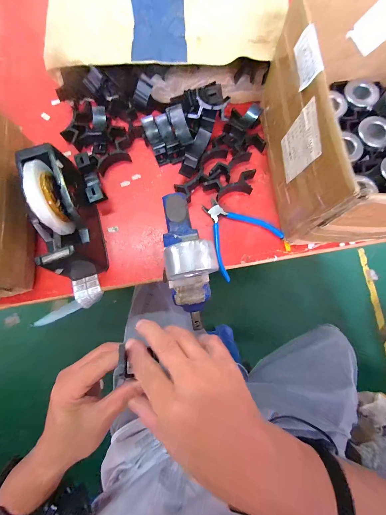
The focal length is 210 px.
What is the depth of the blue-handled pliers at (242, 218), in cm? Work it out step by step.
Edge pixels: (202, 207), (283, 238)
Real span across the line of sight ≈ 15.8 cm
Span in the image = √((283 - 202)² + (238 - 207)²) = 87 px
Distance = focal length × real span / span in the image = 210 × 15.8 / 87 = 38.1 cm
